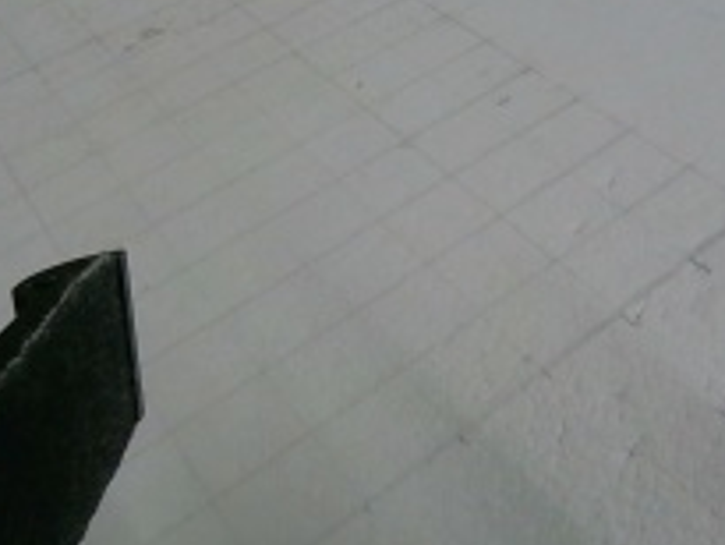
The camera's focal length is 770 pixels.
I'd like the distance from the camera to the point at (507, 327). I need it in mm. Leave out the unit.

173

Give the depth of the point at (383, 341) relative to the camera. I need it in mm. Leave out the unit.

174

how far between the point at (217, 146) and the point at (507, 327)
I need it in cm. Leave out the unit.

10.3

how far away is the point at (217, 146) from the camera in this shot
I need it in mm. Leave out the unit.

223

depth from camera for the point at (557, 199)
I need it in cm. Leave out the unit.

19.5

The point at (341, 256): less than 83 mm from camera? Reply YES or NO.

NO

